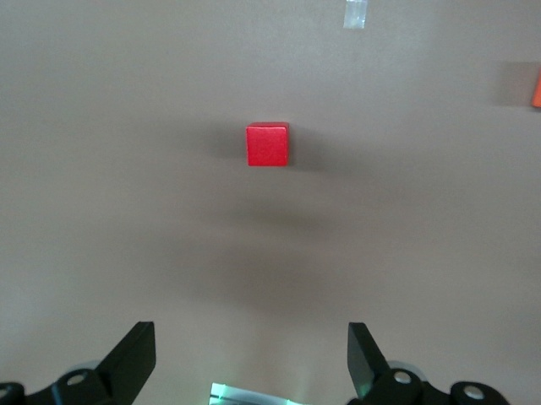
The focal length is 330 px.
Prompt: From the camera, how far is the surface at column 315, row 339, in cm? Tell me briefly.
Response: Roughly 55.2 cm from the viewpoint.

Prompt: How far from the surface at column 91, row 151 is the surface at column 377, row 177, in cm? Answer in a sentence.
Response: The distance is about 40.5 cm.

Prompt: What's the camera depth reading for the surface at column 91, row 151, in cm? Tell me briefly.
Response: 46.8 cm or so.

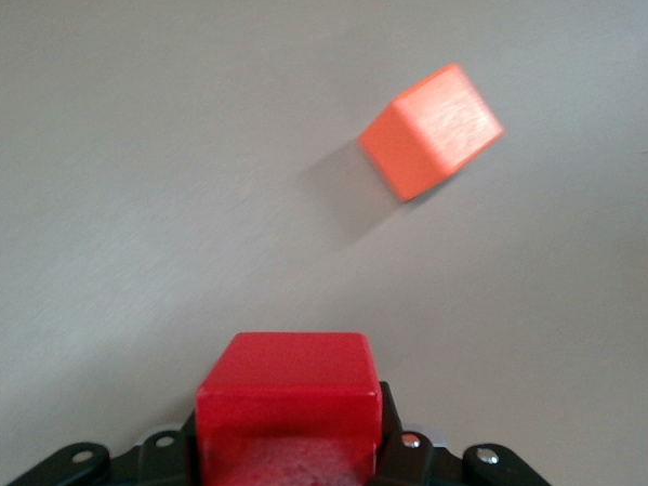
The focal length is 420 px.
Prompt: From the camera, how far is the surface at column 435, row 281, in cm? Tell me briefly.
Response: Roughly 24.9 cm from the viewpoint.

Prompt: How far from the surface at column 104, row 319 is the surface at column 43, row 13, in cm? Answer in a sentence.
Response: The distance is about 15.3 cm.

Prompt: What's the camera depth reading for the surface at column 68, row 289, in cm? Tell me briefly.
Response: 18.4 cm or so.

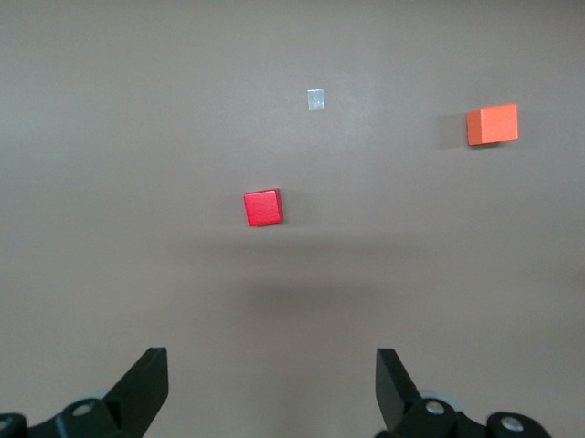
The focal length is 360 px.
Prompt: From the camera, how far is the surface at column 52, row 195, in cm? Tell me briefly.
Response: Roughly 58.5 cm from the viewpoint.

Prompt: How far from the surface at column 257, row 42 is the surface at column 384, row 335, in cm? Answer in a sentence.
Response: The distance is about 50.9 cm.

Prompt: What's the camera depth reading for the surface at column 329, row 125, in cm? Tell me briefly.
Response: 54.3 cm or so.

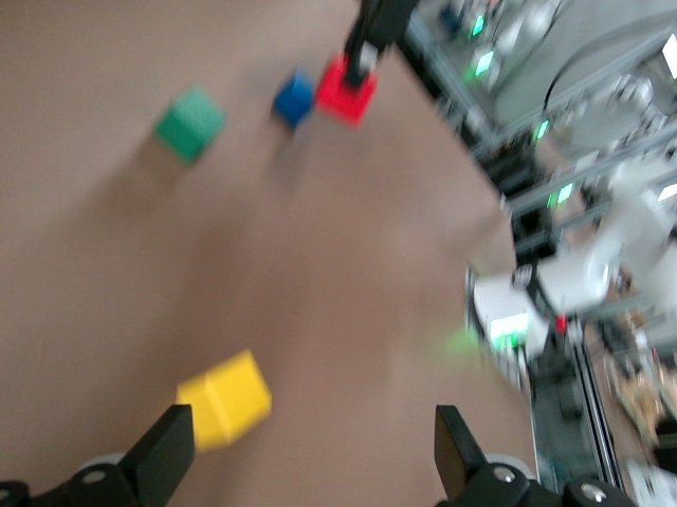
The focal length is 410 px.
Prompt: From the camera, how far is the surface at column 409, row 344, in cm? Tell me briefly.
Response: Roughly 65.6 cm from the viewpoint.

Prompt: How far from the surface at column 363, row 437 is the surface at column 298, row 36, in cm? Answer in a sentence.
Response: The distance is about 75.8 cm.

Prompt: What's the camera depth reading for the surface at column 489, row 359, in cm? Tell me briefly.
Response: 85.7 cm or so.

